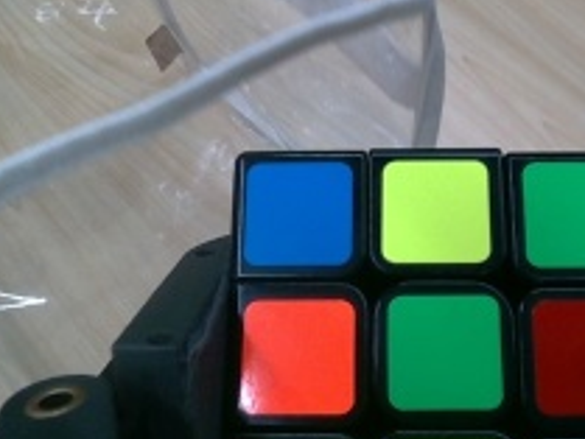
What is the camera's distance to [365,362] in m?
0.078

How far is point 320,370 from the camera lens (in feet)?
0.256

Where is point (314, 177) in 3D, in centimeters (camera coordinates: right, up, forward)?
(0.3, 0.6, 8.6)

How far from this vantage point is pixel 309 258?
0.083 meters

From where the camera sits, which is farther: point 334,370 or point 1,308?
point 1,308

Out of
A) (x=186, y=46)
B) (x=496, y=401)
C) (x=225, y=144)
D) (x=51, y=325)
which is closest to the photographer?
(x=496, y=401)

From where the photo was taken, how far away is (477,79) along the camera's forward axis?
41.1cm

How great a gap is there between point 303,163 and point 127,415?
0.130 ft

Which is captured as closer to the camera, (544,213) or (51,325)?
(544,213)

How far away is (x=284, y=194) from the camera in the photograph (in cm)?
8.6

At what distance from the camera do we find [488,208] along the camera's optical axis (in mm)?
81

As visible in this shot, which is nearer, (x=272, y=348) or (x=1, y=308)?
(x=272, y=348)

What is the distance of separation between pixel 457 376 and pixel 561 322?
0.60 inches

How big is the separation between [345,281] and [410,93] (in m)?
0.153

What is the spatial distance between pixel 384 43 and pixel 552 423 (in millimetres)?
162

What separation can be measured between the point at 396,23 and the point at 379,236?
0.138 metres

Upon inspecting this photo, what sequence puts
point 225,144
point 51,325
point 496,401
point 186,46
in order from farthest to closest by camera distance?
1. point 186,46
2. point 225,144
3. point 51,325
4. point 496,401

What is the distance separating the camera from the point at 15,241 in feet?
1.280

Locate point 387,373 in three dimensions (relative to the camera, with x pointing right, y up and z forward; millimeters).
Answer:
(12, -20, 76)

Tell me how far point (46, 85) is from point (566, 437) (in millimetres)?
437

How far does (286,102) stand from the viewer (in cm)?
41.7

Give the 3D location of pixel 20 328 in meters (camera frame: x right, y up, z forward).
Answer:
(-0.151, -0.062, 0.365)

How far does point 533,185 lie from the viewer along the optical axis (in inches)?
3.20
